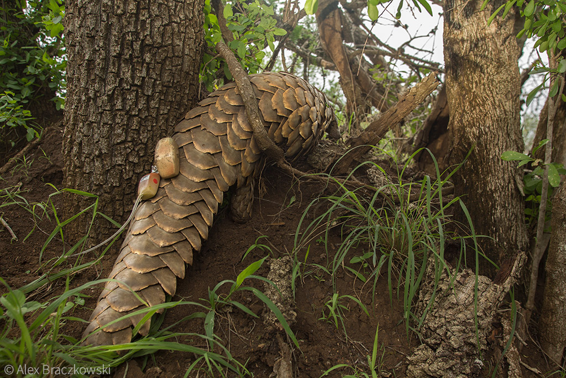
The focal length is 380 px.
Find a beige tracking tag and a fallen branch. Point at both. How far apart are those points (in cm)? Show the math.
Beige tracking tag: at (167, 158), depth ≈ 82.7 cm
Fallen branch: at (386, 121), depth ≈ 104.5 cm
Difference in the image plane ≈ 55.2 cm
Depth difference = 104.5 - 82.7 = 21.8 cm
Distance = √(difference in the image plane² + depth difference²) = √(55.2² + 21.8²) = 59.3 cm
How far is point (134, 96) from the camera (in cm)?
88.0
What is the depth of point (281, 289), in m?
0.821
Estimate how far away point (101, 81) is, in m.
0.871
